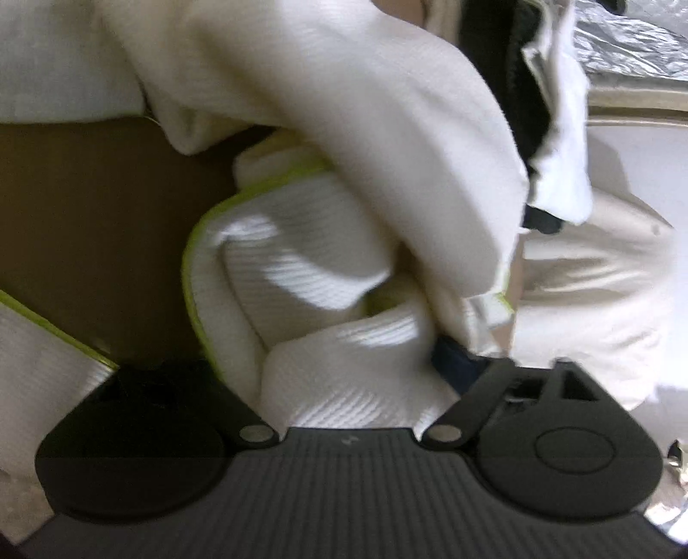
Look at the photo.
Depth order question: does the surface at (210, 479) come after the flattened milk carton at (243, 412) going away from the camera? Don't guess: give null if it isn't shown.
null
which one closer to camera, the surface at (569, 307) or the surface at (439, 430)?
Going with the surface at (439, 430).
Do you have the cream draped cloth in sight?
yep
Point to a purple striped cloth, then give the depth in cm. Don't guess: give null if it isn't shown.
null
